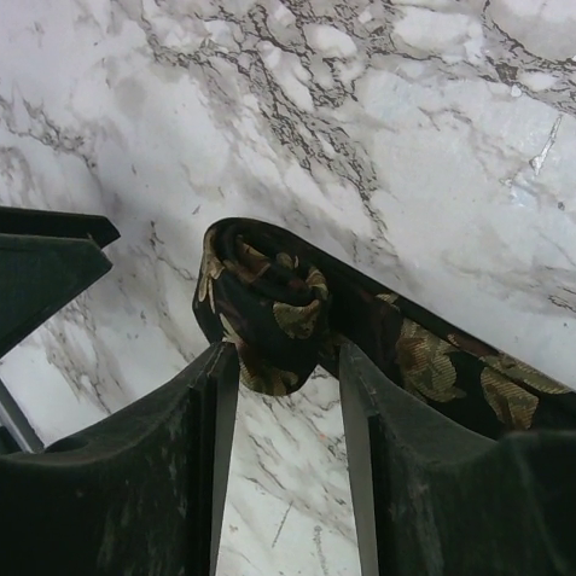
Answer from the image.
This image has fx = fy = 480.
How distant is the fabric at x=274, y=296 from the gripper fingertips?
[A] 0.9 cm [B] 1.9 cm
[B]
